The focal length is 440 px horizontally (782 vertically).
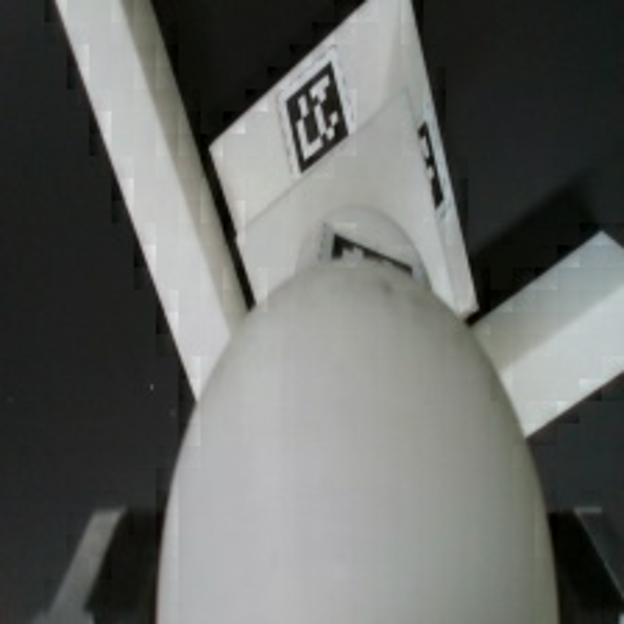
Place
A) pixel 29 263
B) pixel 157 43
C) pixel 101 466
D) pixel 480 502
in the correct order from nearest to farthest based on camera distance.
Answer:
pixel 480 502
pixel 157 43
pixel 29 263
pixel 101 466

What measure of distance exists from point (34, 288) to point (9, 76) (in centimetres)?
5.2

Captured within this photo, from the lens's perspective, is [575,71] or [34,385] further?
[34,385]

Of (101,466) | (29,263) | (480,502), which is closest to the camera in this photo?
(480,502)

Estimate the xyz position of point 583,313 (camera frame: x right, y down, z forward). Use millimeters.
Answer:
(103, 1, 170)

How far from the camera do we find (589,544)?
76 mm

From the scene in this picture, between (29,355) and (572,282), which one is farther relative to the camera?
(29,355)

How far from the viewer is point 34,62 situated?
0.590 feet

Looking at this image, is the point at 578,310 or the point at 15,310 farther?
the point at 15,310

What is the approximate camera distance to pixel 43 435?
21.5 centimetres

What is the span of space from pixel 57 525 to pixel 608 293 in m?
0.26

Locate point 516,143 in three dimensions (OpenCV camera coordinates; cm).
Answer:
(8.4, -3.9, 18.7)

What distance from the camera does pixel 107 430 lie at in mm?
215

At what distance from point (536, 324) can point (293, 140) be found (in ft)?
0.34

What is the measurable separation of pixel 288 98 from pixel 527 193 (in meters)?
0.11

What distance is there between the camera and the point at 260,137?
17.5 centimetres

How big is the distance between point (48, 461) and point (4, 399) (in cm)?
2.6

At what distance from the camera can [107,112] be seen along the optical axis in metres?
0.15

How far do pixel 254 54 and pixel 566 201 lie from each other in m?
0.14

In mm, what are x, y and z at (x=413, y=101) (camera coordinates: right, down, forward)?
(38, -45, 171)

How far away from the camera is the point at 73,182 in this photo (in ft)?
0.62

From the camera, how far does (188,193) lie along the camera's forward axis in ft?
0.53

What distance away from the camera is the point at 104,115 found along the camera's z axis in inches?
6.10
